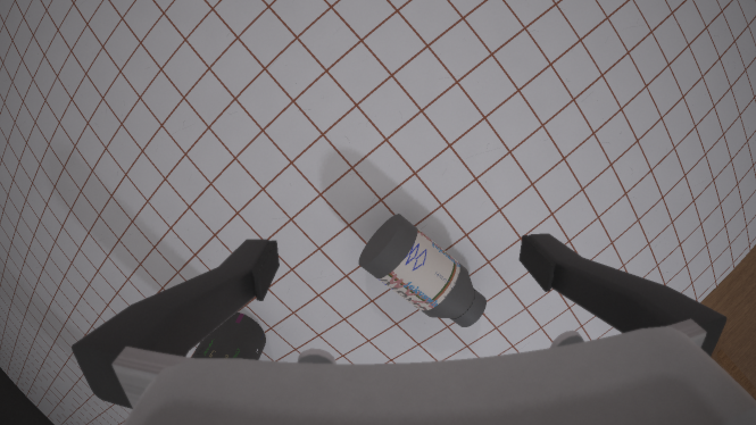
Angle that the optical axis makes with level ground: 68 degrees
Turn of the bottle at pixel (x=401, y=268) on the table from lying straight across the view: 41 degrees
